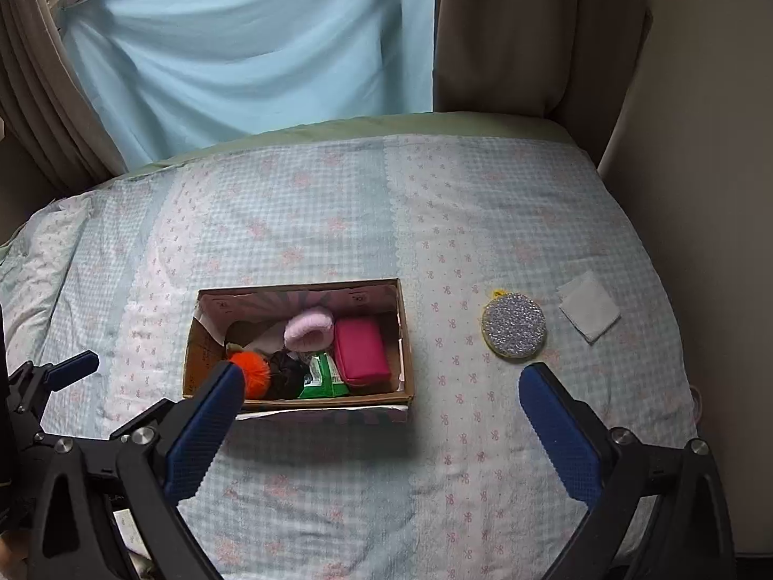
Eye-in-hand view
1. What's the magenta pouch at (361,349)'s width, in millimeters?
Around 73 millimeters across.
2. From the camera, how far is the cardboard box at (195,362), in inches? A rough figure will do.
Roughly 16 inches from the viewpoint.
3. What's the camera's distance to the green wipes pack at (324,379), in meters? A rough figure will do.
Somewhere near 0.44 meters.
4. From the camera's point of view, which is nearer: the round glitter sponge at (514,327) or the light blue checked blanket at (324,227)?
That would be the round glitter sponge.
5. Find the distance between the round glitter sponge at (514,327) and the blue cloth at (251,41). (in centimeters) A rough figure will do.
103 centimeters or so.
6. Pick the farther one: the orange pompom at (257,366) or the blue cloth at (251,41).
The blue cloth is farther.
